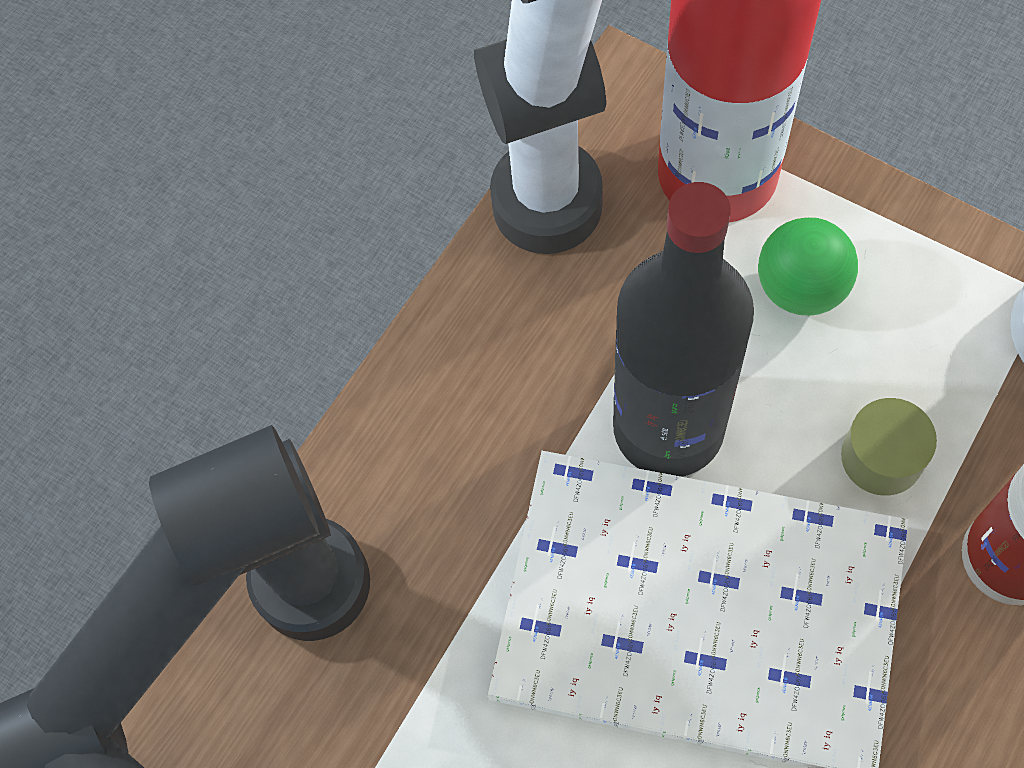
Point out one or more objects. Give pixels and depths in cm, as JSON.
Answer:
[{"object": "bottle", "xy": [681, 340], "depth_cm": 76.3}, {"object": "ball", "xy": [808, 266], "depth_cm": 93.4}]

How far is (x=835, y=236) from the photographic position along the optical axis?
94.2 cm

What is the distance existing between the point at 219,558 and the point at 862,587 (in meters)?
0.432

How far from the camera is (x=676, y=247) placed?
0.703 meters

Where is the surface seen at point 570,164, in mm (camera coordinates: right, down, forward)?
(39, -146, 948)

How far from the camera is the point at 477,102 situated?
182.0cm

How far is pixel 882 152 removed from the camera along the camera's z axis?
5.779ft

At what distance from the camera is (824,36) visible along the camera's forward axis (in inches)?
72.01

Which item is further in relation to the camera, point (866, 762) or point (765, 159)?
point (765, 159)

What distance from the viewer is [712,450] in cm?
93.1

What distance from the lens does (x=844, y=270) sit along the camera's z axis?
3.084 ft

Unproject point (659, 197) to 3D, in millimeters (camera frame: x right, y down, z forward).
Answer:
(107, -135, 1031)

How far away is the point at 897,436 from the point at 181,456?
98.1 centimetres

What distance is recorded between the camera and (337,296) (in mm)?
1728

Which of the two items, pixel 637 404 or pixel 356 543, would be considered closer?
pixel 637 404

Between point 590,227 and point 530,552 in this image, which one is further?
point 590,227

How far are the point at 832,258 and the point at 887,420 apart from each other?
11.2cm

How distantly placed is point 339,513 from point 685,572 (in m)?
0.234
